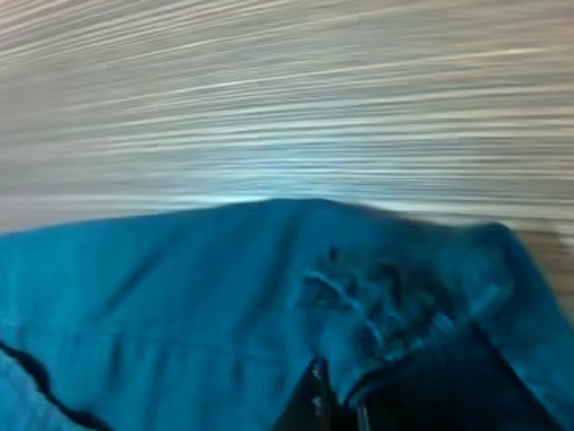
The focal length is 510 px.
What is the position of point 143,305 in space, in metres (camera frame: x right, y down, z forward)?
(-0.039, 0.025, 0.148)

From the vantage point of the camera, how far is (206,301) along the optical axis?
135mm

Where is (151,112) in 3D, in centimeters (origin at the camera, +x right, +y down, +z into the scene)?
(-4.4, -3.4, 17.3)

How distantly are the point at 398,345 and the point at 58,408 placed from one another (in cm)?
11.2

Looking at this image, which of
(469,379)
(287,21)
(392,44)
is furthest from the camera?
(287,21)

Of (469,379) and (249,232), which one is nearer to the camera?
(469,379)

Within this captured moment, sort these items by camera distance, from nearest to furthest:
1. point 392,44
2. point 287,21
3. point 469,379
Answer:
1. point 469,379
2. point 392,44
3. point 287,21

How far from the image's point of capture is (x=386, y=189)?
11.9cm

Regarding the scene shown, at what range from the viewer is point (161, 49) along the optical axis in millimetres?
175

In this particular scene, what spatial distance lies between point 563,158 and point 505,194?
1.4cm

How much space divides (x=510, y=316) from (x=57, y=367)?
13.4 cm

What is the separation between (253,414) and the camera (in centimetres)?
12.2

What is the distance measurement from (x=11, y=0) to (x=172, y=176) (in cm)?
14.7

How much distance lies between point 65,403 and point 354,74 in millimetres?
126

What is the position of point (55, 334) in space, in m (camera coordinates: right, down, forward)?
(-0.070, 0.036, 0.168)

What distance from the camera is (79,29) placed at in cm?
20.7

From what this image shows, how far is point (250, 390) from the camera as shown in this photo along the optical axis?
0.405 ft

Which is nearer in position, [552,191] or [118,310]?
[552,191]

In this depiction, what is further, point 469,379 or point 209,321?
point 209,321

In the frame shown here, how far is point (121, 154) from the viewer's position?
179 mm

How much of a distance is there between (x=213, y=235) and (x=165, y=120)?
50 mm

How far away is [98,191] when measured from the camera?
183mm

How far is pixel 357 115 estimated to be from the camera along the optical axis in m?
0.126
